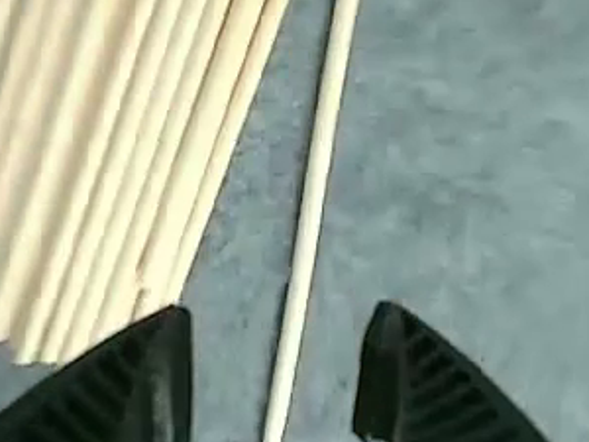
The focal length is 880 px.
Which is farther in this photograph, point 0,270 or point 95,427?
point 0,270

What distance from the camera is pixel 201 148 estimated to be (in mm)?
240

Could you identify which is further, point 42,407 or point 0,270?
point 0,270

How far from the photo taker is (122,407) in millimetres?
109

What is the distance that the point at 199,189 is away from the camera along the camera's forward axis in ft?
0.797

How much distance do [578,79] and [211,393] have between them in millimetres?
138

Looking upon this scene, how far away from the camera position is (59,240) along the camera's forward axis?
0.236m

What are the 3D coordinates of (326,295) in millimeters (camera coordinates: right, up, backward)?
(9, -21, -252)

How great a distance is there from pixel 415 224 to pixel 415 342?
13.6cm

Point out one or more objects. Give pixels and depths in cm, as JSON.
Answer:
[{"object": "single chopstick", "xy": [328, 114], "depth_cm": 24.5}]

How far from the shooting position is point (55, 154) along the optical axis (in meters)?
0.233

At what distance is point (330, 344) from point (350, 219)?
0.119 ft

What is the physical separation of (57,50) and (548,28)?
0.138 metres

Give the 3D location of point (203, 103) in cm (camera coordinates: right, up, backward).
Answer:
(-2.5, 3.2, -23.9)

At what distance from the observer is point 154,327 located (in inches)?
4.88

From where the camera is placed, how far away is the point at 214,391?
0.252 m

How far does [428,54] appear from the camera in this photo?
24.9cm
